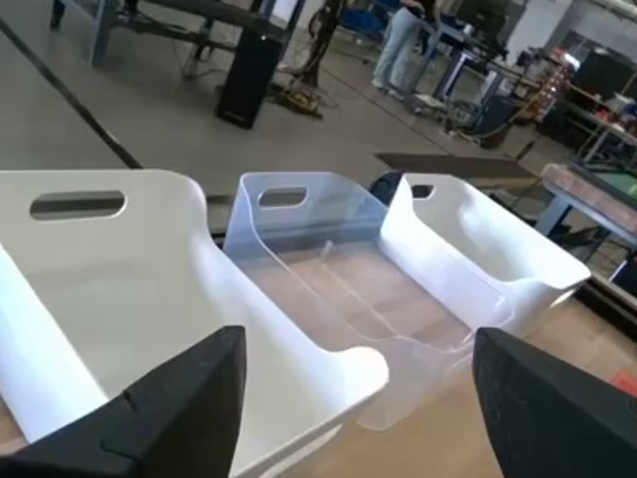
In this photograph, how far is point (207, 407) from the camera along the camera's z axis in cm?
7.6

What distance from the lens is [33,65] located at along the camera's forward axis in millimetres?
3078

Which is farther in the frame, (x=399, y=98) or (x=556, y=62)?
(x=399, y=98)

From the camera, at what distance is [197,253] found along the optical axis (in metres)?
0.35

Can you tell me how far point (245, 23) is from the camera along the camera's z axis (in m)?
3.44

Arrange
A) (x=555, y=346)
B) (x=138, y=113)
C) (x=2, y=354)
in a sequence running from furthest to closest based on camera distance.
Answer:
(x=138, y=113), (x=555, y=346), (x=2, y=354)

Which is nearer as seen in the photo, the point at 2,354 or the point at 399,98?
the point at 2,354

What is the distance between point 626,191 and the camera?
178.2 centimetres

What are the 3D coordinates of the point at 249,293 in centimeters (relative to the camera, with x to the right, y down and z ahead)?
(-4.2, 3.3, 32.2)

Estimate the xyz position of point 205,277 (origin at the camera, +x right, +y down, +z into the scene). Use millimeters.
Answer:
(-72, 25, 344)

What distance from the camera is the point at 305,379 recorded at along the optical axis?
30.1 cm

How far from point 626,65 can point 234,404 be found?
5.53 m

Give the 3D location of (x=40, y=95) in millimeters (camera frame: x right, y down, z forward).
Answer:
(-1437, -742, 2790)

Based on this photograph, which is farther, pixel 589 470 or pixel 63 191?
pixel 63 191

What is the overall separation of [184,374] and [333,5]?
16.449 ft

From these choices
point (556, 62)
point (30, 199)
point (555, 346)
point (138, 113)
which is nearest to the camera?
point (30, 199)

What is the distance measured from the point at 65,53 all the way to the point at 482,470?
12.281 ft

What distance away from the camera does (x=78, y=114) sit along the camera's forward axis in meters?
2.77

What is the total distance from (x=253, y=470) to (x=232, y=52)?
13.672 feet

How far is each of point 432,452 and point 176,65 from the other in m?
4.17

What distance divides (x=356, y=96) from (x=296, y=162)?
7.507 ft

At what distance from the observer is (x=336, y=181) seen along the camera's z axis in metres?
0.47

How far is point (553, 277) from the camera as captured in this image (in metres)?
0.59
